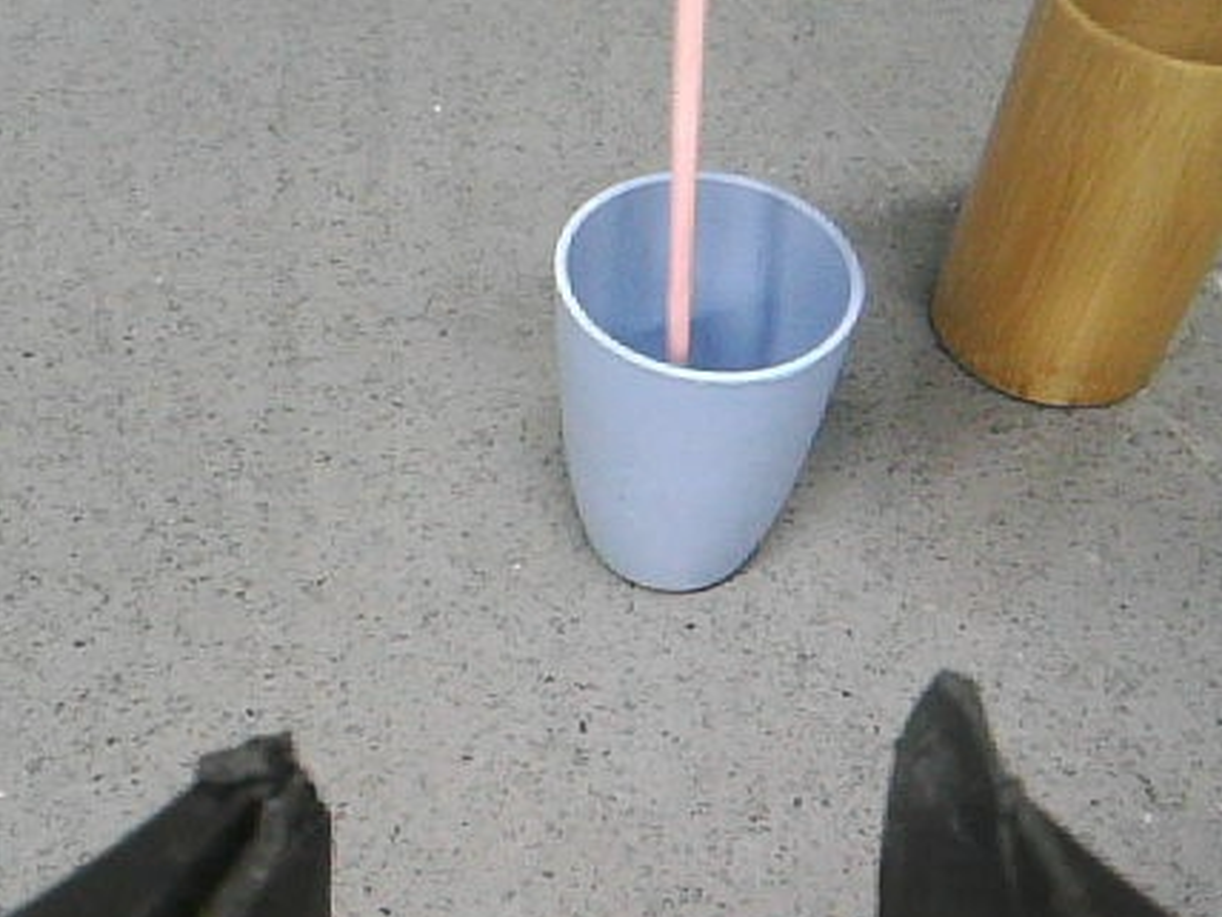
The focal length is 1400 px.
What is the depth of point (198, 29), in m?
0.59
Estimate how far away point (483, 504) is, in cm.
43.8
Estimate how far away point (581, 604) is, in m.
0.42
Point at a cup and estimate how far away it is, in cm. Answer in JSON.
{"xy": [680, 455], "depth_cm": 35.5}
